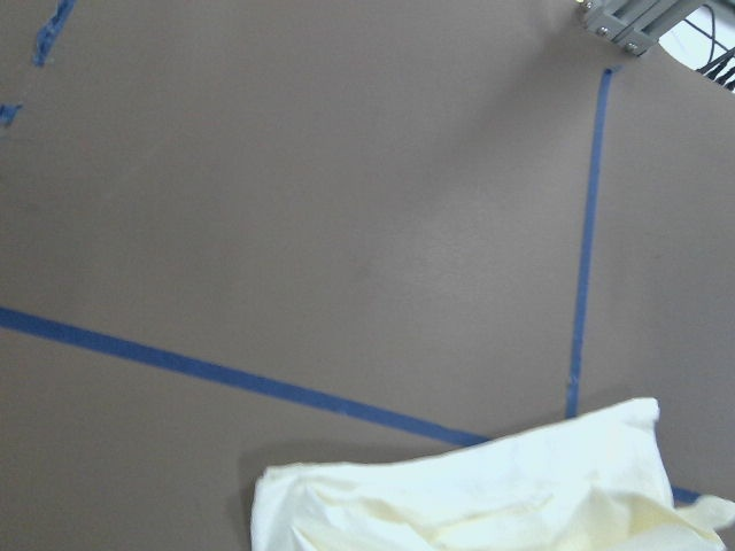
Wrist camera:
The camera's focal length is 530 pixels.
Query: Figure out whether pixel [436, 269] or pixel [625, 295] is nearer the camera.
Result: pixel [436, 269]
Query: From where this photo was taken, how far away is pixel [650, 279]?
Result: 17.3 in
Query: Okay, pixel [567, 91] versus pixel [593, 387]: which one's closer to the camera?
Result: pixel [593, 387]
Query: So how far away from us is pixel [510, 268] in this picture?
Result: 15.4 in
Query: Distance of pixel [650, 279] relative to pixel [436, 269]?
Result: 7.8 in
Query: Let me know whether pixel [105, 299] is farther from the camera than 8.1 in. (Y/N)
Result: Y
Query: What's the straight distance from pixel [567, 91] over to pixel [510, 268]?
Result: 7.0 in
